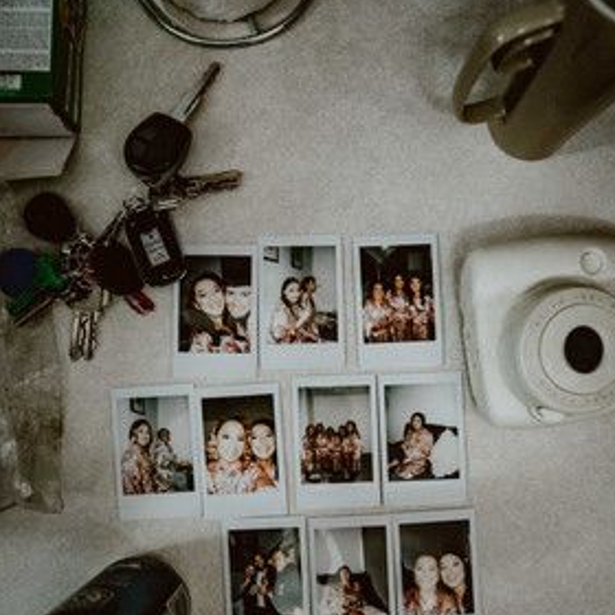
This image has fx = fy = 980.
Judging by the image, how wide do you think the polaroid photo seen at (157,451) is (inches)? 2.0 inches
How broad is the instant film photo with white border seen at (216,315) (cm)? 5.3 centimetres
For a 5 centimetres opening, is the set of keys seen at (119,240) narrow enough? no
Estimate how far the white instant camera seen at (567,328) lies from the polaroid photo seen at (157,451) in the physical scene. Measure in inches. 10.3 inches
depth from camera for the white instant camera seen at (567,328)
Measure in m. 0.538 metres
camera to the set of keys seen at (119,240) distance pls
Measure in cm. 61.7 centimetres
